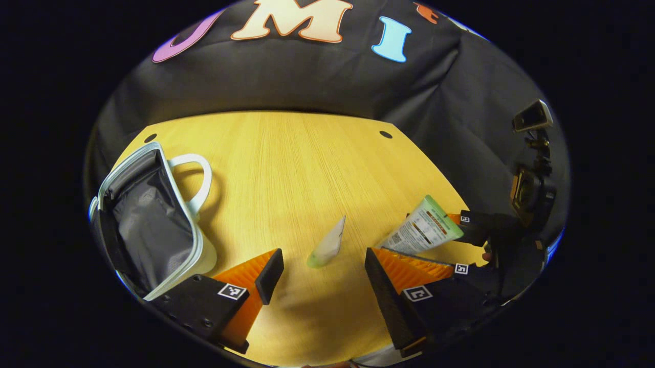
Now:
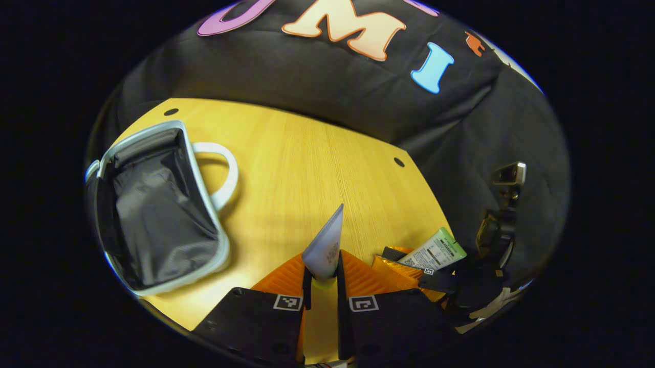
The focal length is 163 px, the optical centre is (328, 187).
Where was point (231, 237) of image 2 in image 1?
[216, 236]
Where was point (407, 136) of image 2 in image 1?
[388, 109]
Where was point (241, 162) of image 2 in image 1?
[219, 166]
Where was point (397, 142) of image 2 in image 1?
[380, 116]
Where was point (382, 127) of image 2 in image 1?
[359, 104]
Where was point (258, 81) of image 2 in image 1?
[224, 89]
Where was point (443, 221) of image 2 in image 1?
[447, 186]
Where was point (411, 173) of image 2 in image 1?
[401, 143]
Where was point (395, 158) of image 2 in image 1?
[381, 132]
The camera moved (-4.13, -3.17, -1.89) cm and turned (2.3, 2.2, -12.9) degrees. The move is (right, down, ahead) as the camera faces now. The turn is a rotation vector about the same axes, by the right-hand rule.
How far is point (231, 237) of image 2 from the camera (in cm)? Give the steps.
Match in image 1: (216, 236)
Lens distortion: too large to triangulate
Estimated depth ~ 19.8 cm
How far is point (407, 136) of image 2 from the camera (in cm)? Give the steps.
Match in image 1: (388, 109)
Lens distortion: too large to triangulate
Estimated depth ~ 63.1 cm
